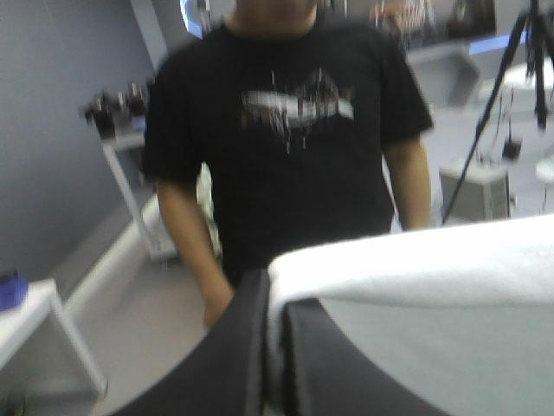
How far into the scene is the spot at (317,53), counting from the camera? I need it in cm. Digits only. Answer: 62.9
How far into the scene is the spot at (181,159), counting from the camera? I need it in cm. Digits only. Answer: 72.1
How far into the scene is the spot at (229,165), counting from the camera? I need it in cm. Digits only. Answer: 67.1
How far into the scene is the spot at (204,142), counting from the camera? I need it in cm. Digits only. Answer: 67.8
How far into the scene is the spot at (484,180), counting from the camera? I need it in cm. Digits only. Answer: 207.1
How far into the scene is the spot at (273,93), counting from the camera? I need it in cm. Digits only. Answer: 63.2
